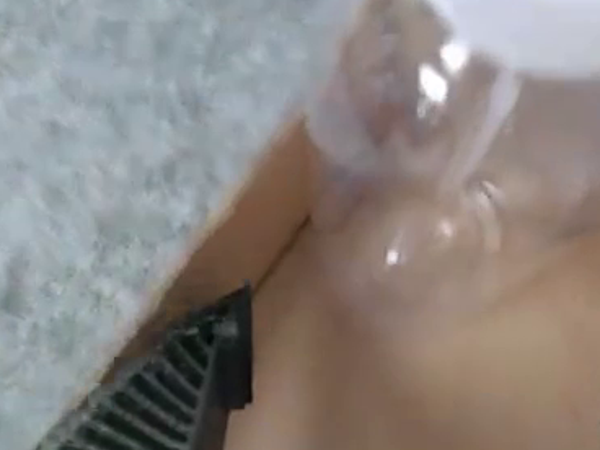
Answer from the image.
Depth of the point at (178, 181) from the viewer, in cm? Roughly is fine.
Roughly 22 centimetres from the viewpoint.
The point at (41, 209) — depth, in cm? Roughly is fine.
22 centimetres, roughly.
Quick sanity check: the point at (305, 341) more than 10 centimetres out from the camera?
yes
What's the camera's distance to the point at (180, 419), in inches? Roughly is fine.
I'd say 4 inches.
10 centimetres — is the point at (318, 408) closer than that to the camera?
no
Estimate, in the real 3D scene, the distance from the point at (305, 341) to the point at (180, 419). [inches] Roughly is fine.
The distance is about 4 inches.
